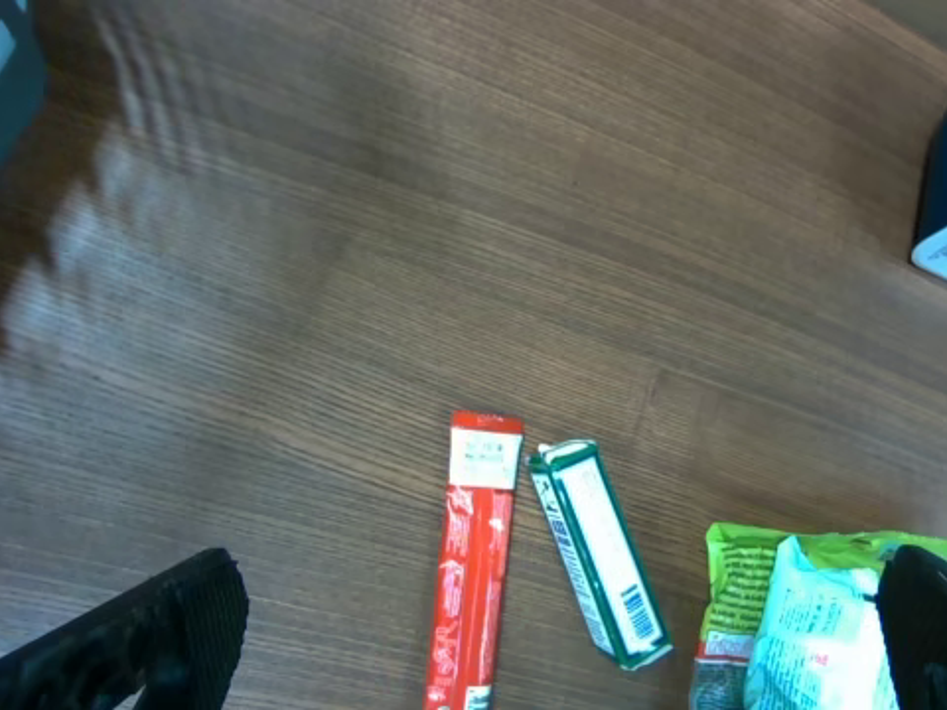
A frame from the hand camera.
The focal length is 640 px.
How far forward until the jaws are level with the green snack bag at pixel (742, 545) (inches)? 6.5 in.
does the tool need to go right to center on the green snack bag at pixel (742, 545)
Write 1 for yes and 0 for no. 1
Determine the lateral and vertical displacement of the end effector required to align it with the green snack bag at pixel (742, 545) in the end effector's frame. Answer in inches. Right 3.4 in / down 5.7 in.
